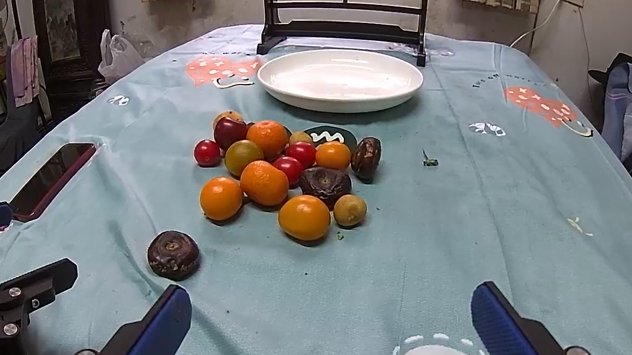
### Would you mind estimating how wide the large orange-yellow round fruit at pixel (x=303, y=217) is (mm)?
Around 42 mm across.

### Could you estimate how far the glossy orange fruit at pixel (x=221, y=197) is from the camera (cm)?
The glossy orange fruit at pixel (x=221, y=197) sits about 27.7 cm away.

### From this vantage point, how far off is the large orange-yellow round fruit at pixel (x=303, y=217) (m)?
It's about 0.260 m away.

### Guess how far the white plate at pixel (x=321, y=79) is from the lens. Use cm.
Around 53.9 cm.

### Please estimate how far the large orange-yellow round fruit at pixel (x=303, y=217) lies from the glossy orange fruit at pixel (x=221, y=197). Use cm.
roughly 7.6 cm

